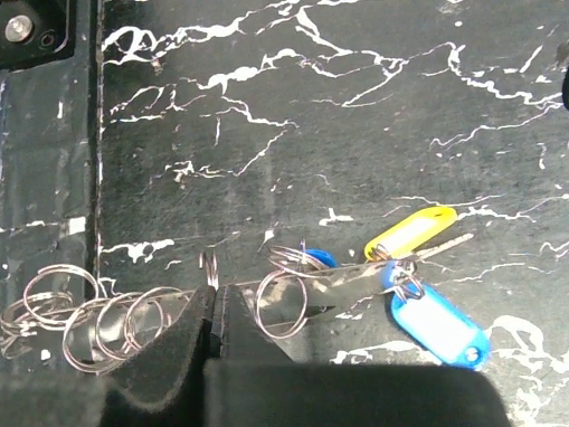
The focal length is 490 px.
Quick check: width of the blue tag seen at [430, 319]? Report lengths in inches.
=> I'd put it at 0.9 inches.
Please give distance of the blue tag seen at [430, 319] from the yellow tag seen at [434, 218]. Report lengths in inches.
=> Roughly 1.9 inches.
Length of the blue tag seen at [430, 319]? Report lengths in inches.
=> close to 1.7 inches
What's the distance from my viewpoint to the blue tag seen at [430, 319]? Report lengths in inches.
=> 8.5 inches or so.
